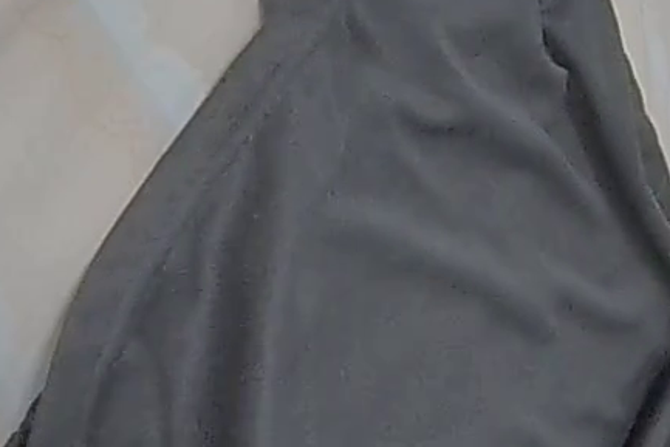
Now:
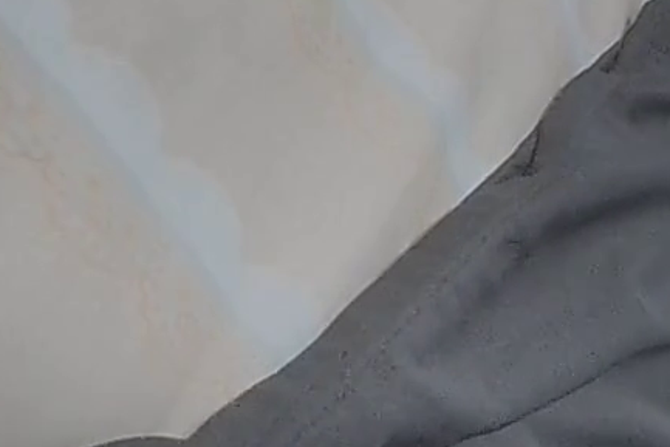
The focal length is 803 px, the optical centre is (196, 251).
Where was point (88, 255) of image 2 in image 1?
out of view
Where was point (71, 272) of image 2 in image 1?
out of view
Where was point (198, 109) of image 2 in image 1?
out of view
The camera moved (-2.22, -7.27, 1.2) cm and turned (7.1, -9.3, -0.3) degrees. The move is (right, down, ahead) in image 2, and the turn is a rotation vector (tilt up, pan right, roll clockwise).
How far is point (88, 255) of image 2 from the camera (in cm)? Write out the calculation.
Same point in image 1: out of view, so can't triangulate
Depth ≈ 15.2 cm
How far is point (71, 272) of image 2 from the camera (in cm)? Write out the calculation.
Same point in image 1: out of view, so can't triangulate
Depth ≈ 15.0 cm
